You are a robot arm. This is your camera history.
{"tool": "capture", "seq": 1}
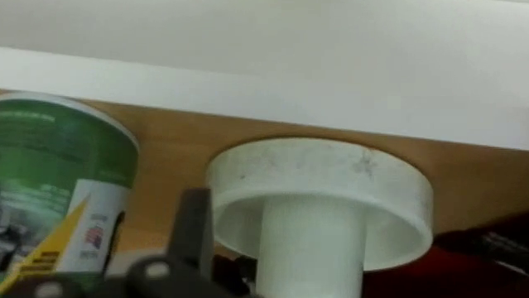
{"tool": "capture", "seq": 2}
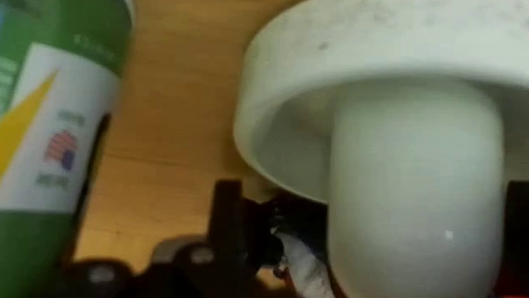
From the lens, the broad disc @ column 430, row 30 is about 12.6 centimetres away.
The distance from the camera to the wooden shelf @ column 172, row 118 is 21.2 centimetres.
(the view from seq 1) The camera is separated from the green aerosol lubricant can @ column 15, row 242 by 20.3 centimetres.
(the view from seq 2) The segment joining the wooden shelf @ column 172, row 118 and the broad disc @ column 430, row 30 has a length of 11.0 centimetres.
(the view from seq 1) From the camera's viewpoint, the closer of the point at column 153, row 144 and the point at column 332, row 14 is the point at column 153, row 144.
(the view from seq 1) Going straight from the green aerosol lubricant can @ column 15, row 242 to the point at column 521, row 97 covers 52.4 centimetres.
